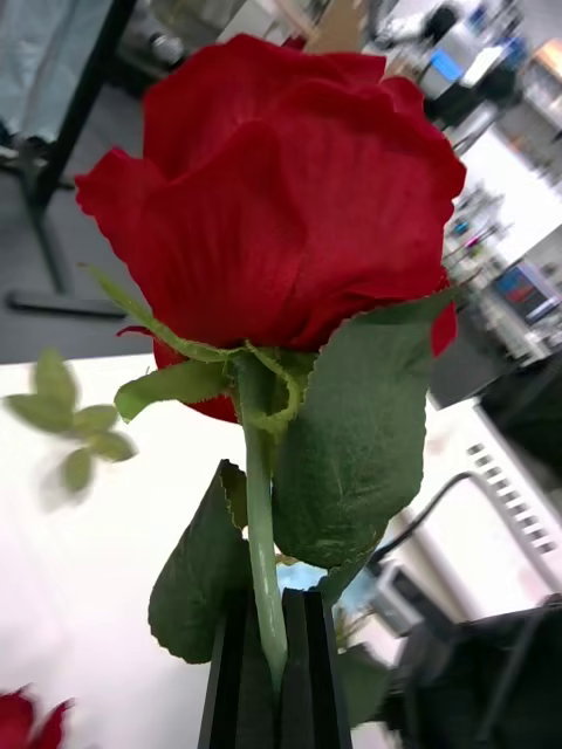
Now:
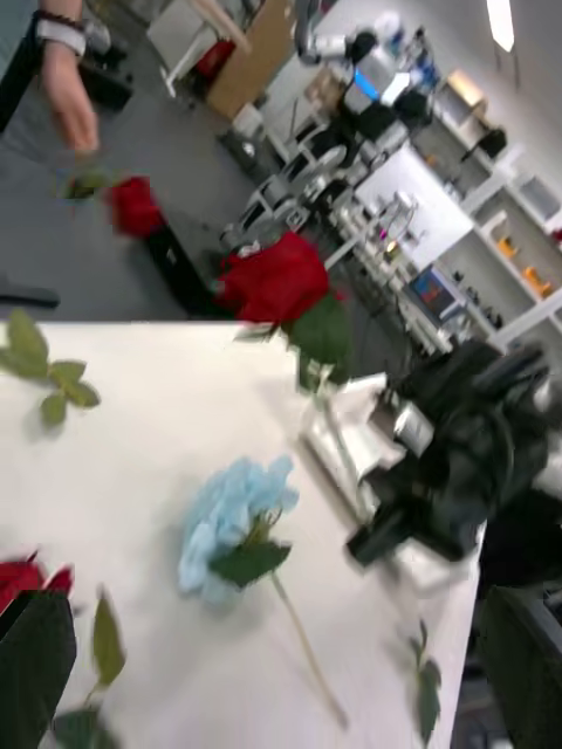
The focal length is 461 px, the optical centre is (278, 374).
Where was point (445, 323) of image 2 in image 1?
[534, 324]
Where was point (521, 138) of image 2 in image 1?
out of view
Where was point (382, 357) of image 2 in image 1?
[461, 359]
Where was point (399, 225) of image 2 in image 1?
[483, 218]
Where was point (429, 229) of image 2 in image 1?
[516, 221]
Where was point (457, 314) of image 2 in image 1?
[549, 314]
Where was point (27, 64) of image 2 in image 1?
[95, 79]
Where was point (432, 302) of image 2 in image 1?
[519, 302]
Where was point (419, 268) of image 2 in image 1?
[505, 264]
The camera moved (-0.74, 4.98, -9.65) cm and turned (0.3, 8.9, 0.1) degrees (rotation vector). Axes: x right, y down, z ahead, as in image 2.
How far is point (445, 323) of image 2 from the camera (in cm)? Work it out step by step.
Same point in image 1: (534, 324)
Lens distortion: small
Corrected for the turn = (534, 324) rotated by (-0.3, -8.9, -0.1) degrees = (447, 329)
Disparity in y = 329 - 323 = 6 px, too small to triangulate
Depth ≈ 312.7 cm
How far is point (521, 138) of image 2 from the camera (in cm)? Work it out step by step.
Same point in image 1: out of view, so can't triangulate
Depth ≈ 491.4 cm
